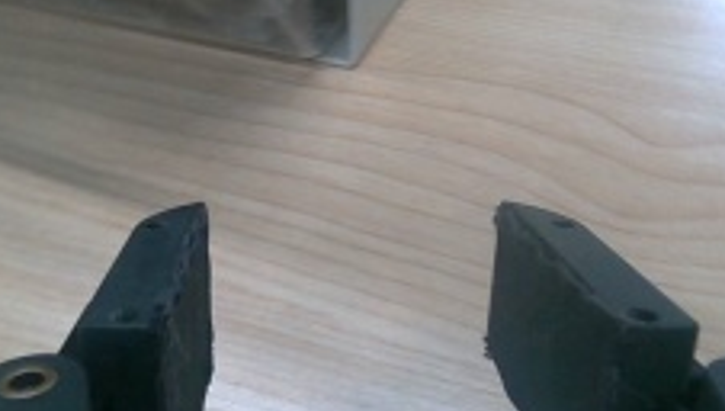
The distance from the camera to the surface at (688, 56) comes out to 200mm.
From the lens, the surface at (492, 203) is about 172mm away.
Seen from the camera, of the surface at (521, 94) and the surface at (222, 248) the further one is the surface at (521, 94).
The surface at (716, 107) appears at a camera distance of 186mm.
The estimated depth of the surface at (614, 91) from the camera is 194mm.
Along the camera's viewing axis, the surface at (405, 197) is 176mm out.
